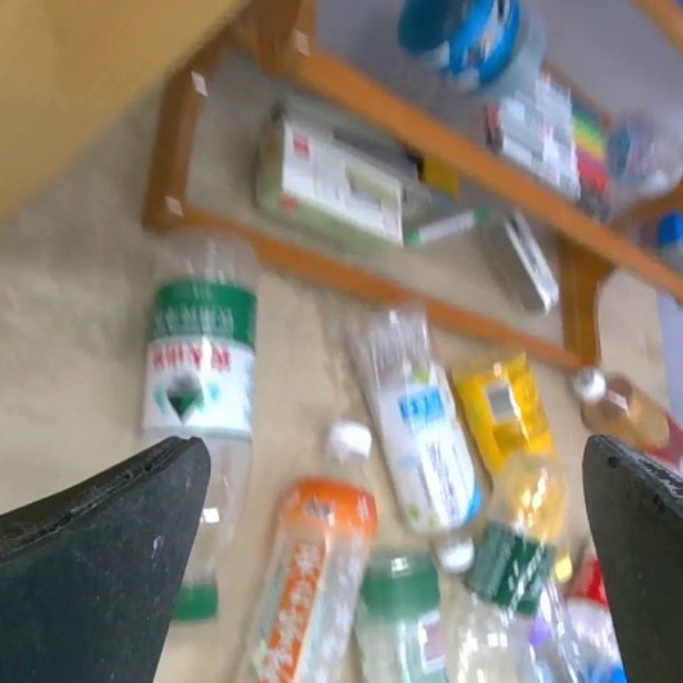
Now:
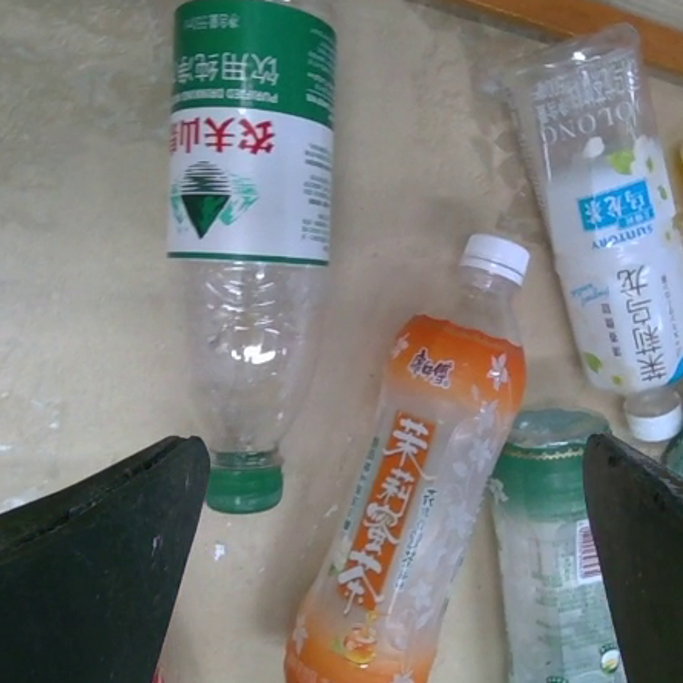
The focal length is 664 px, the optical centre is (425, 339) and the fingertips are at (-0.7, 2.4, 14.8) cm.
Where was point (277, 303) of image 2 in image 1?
[226, 464]
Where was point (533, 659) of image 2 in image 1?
out of view
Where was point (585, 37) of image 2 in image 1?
[395, 305]
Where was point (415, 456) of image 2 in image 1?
[312, 570]
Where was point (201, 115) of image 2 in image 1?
[184, 345]
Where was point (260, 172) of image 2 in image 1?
[221, 379]
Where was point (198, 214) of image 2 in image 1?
[178, 404]
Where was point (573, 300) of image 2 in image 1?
[397, 468]
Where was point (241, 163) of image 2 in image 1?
[210, 374]
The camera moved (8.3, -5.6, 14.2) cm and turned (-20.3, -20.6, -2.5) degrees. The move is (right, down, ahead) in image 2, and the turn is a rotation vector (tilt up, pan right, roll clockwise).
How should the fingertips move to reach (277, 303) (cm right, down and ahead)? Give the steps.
In image 1: (226, 464)
Lens distortion: small
Corrected for the turn = (226, 464) rotated by (20.3, 20.6, 2.5) degrees = (473, 220)
Parallax in x = 473 - 277 = 196 px
Pixels from centre = 473 - 425 = 48 px
Depth = (focal length × move right - pixels from centre × move ahead) / parallax = (664 × 8.3 - 48 × 14.2) / 196 = (5511.2 - 681.6) / 196 = 4829.6 / 196 = 24.6 cm
Right of the camera = (x - centre x) × depth / focal length = (277 - 425) × 24.6 / 664 = -5.5 cm
Down from the camera = (y - centre y) × depth / focal length = (303 - 339) × 24.6 / 664 = -1.3 cm
From the fingertips = (right, down, depth) - fingertips = (-5.5, -1.3, 24.6) - (-0.7, 2.4, 14.8) = (-4.8, -3.7, 9.8) cm
If I closed now, would that point be between the fingertips? no
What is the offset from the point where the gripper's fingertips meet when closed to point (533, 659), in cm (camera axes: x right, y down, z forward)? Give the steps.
In image 1: out of view, so can't triangulate
Depth ≈ 32.8 cm
Right of the camera = (x - centre x) × depth / focal length = (533 - 425) × 32.8 / 664 = 5.3 cm
Down from the camera = (y - centre y) × depth / focal length = (659 - 339) × 32.8 / 664 = 15.8 cm
From the fingertips = (right, down, depth) - fingertips = (5.3, 15.8, 32.8) - (-0.7, 2.4, 14.8) = (6.0, 13.4, 18.0) cm
If I closed now, would that point be between the fingertips? no
